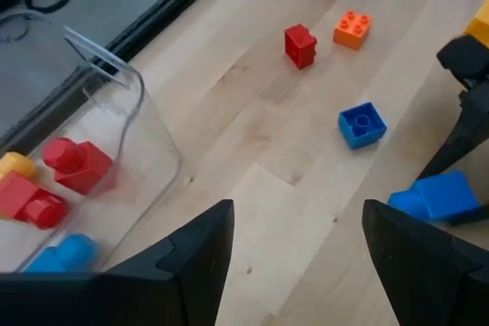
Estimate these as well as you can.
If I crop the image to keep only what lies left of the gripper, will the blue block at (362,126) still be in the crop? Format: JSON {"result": "no"}
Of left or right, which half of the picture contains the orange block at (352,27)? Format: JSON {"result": "right"}
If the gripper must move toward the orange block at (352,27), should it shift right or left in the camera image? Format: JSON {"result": "right"}
